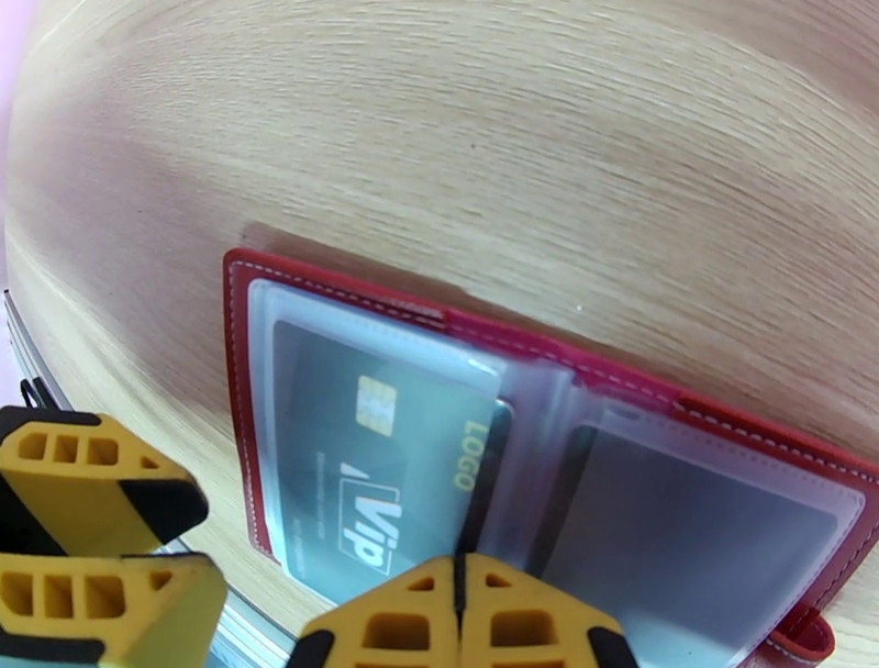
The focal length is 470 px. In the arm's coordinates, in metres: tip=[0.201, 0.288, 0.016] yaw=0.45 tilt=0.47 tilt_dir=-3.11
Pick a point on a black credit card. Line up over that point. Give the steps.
Black credit card: pixel (382, 440)
Where the gripper would land: (489, 543)
Error right in the image ≈ -0.021 m
Error up in the image ≈ 0.028 m
Image right, in the arm's axes = (cos(yaw), sin(yaw)) = (cos(0.45), sin(0.45)) = (0.900, 0.435)
Image up, in the arm's axes = (-sin(yaw), cos(yaw)) = (-0.435, 0.900)
Move = error right × image right + error up × image up = -0.021 × (0.900, 0.435) + 0.028 × (-0.435, 0.900) = (-0.031, 0.016) m
New position = tip + move = (0.201, 0.288) + (-0.031, 0.016) = (0.170, 0.304) m
Distance to move = √((-0.031)² + 0.016²) = 0.035 m
Lined up already (within 0.02 m)? 0.035 ≥ 0.02, so no
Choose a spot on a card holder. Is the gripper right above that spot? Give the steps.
Card holder: pixel (410, 430)
Where the gripper would land: (489, 543)
Error right in the image ≈ -0.014 m
Error up in the image ≈ 0.031 m
Image right, in the arm's axes = (cos(yaw), sin(yaw)) = (cos(0.45), sin(0.45)) = (0.900, 0.435)
Image up, in the arm's axes = (-sin(yaw), cos(yaw)) = (-0.435, 0.900)
Move = error right × image right + error up × image up = -0.014 × (0.900, 0.435) + 0.031 × (-0.435, 0.900) = (-0.026, 0.022) m
New position = tip + move = (0.201, 0.288) + (-0.026, 0.022) = (0.175, 0.310) m
Distance to move = √((-0.026)² + 0.022²) = 0.034 m
Lined up (within 0.02 m)? 0.034 ≥ 0.02, so no
